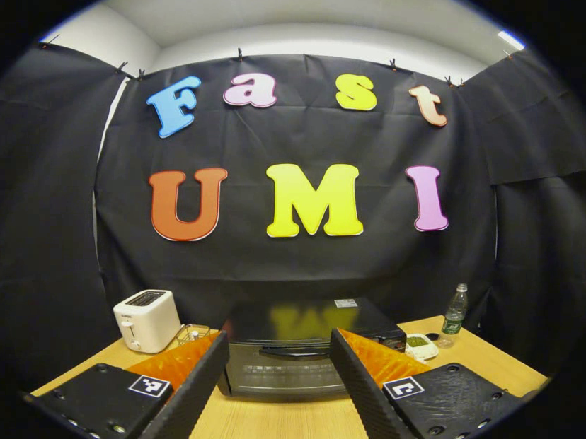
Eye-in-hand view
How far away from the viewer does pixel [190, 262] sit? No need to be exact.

Around 703 millimeters.

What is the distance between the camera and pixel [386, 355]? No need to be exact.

Around 91 millimeters.

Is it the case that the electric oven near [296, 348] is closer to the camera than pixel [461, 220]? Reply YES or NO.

YES.

